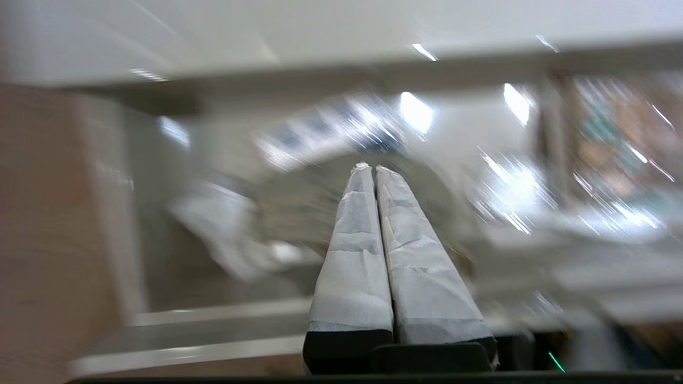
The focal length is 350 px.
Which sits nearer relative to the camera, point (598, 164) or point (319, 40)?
point (319, 40)

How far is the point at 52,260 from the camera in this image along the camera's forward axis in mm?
488

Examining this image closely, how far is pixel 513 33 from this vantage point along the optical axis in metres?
0.360

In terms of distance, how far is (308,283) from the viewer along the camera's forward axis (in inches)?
18.27

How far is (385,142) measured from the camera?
0.532m

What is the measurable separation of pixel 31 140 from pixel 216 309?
373mm

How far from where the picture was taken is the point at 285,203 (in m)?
0.437

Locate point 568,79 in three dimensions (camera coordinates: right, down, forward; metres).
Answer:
(0.350, -0.184, 0.543)

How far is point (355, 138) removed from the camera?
52.5 centimetres

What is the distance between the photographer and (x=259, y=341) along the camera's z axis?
0.362m

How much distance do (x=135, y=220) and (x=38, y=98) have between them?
257mm

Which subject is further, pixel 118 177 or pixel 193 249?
pixel 193 249

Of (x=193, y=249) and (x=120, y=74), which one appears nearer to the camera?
(x=120, y=74)

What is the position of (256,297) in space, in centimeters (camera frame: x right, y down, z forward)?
(-11.0, 12.6, 43.4)

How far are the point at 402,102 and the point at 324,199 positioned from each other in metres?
0.236

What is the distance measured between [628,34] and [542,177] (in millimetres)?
226

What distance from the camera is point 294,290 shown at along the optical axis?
44.3 cm

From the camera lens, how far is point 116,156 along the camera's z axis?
15.80 inches

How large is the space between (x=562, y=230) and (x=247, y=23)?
1.779 feet

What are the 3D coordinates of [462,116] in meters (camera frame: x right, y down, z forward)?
(0.193, -0.131, 0.567)

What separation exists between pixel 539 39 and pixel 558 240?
0.356m
